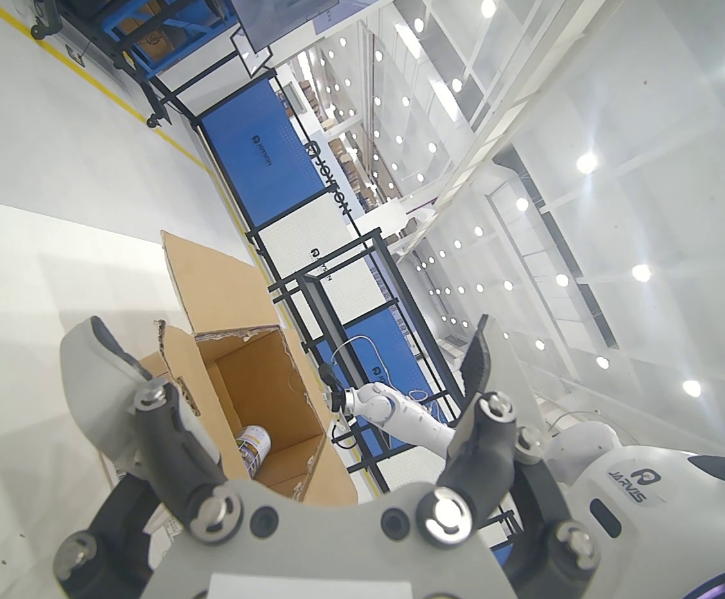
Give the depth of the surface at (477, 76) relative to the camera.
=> 4.35 meters.
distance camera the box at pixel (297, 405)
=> 0.58 meters.
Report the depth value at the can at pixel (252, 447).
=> 0.48 meters.
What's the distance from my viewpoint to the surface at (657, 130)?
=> 3.37 meters.
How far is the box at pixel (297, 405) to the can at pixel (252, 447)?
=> 0.12 meters.
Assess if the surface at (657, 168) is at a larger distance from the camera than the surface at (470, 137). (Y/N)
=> N.
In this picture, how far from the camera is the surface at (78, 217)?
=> 1.20 meters.
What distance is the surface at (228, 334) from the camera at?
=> 0.39 meters.
